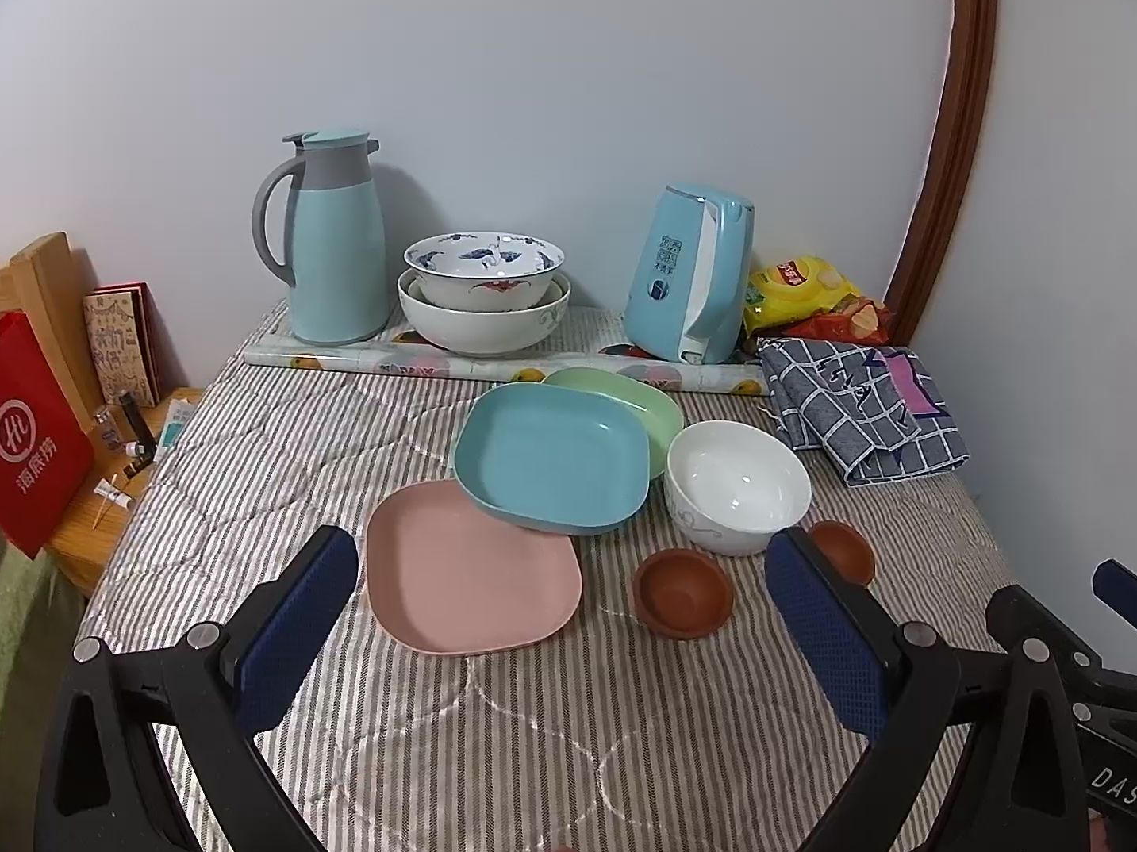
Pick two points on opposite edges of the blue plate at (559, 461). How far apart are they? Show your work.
Physical span ~ 14.4 cm
Opposite edges: (456, 442), (648, 475)
Span in pixels = sqrt((648 - 456)**2 + (475 - 442)**2) = 195 px
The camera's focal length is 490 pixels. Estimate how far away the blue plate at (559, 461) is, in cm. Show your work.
Distance = focal length * physical span / span in pixels = 490 * 14.4 / 195 = 36.2 cm
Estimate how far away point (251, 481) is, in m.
0.357
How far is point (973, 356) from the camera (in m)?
0.546
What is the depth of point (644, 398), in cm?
48.2
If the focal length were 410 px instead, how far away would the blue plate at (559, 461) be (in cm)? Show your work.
Distance = focal length * physical span / span in pixels = 410 * 14.4 / 195 = 30.3 cm
